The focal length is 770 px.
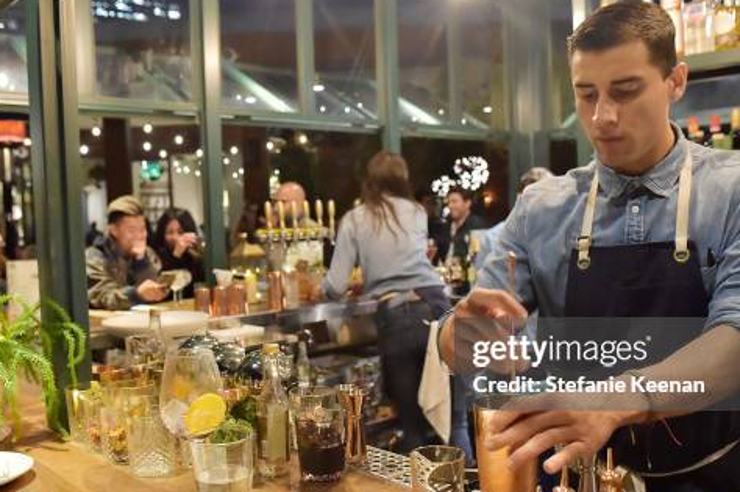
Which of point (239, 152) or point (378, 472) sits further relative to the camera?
point (239, 152)

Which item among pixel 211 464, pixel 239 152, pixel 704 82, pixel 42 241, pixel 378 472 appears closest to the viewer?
pixel 211 464

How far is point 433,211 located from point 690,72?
3719mm

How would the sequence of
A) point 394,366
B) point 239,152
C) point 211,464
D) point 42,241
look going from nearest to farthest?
point 211,464 → point 42,241 → point 394,366 → point 239,152

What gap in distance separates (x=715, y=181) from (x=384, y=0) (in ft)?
16.1

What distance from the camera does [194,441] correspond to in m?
1.26

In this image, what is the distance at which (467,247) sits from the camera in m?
5.43

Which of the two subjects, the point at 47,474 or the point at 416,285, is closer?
the point at 47,474

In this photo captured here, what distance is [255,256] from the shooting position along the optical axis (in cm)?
482

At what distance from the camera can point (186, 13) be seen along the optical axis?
490 cm

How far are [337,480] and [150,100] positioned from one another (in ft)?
11.9

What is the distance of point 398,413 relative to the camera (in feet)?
13.9

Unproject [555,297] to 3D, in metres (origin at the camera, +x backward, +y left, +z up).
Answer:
(-1.80, -0.43, -0.12)

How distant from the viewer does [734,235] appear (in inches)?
60.4

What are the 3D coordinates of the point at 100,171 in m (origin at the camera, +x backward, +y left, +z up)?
(-5.42, 1.88, 0.52)

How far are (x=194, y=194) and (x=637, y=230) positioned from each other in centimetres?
404

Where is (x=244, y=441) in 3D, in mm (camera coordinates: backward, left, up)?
(-1214, 198, -308)

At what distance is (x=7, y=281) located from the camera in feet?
12.5

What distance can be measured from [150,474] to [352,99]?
4652mm

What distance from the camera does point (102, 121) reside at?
5128 mm

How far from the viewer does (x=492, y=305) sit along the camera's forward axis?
1410 millimetres

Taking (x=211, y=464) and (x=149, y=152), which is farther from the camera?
(x=149, y=152)

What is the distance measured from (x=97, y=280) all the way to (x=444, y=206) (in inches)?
141
